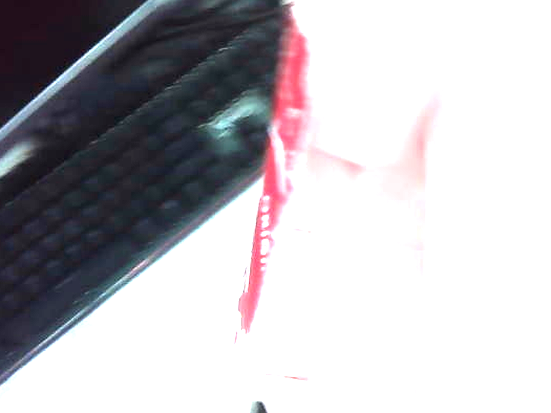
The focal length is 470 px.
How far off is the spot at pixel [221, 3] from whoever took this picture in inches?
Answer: 17.9 inches
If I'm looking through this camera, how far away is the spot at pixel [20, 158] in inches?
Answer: 16.7 inches
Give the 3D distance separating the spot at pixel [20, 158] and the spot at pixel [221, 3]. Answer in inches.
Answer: 9.0 inches
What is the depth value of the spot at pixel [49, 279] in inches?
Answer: 15.1 inches
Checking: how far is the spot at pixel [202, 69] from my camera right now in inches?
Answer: 17.0 inches
